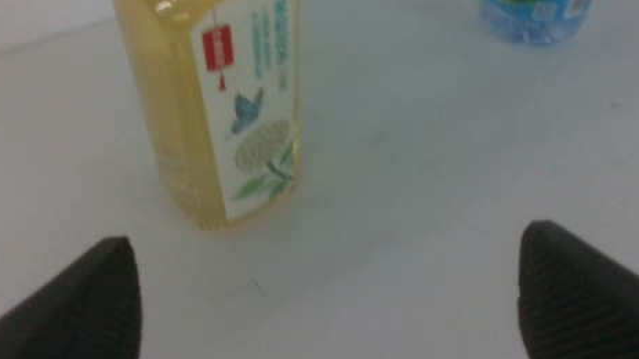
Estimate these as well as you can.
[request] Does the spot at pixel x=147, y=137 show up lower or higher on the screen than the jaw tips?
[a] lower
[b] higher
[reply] b
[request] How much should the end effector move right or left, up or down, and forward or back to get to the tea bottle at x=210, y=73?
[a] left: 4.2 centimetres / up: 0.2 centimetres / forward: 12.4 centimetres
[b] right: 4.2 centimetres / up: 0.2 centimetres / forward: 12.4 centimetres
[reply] a
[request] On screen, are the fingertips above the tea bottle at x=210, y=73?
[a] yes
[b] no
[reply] b
